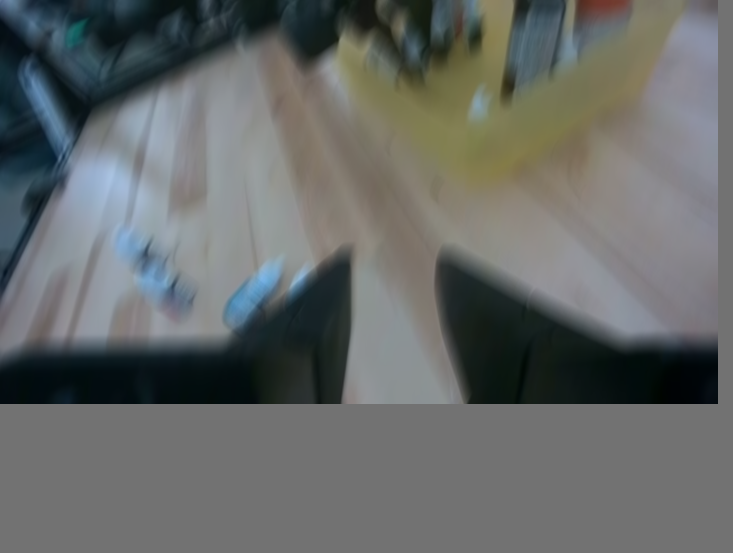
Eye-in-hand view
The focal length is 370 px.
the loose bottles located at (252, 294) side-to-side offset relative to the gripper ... Left 83 mm
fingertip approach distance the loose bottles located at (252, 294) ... 112 mm
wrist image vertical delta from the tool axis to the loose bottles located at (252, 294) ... Down 87 mm
